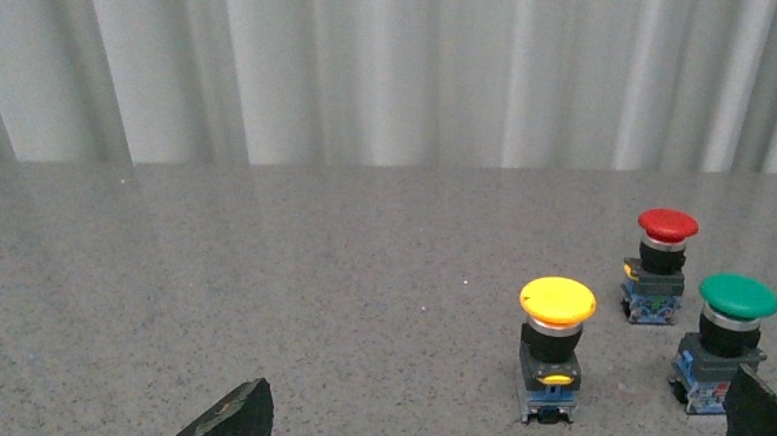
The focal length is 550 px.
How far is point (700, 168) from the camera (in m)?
0.69
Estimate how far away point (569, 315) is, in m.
0.27
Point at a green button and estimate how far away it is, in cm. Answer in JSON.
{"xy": [737, 296], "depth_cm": 28.1}
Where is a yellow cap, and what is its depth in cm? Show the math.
Pixel: (557, 301)
Edge pixels: (520, 301), (595, 301)
Apparent span = 595 - 520 = 75 px
Actual span ~ 3.8 cm
Depth = focal length * actual span / apparent span = 550 * 3.8 / 75 = 27.9 cm
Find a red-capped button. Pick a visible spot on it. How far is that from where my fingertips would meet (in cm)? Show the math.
Where the fingertips would meet: at (487, 391), depth ~ 10.2 cm
Red-capped button: at (667, 226), depth ~ 35.6 cm
Forward = object depth - fingertip depth = 35.6 - 10.2 = 25.4 cm
Right of the fingertips ~ 13.9 cm
Down from the fingertips ~ -5.4 cm
Total distance = sqrt(forward**2 + right**2 + down**2) = sqrt(25.4**2 + 13.9**2 + (-5.4)**2) = 29.5 cm
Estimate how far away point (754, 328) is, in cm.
28.0
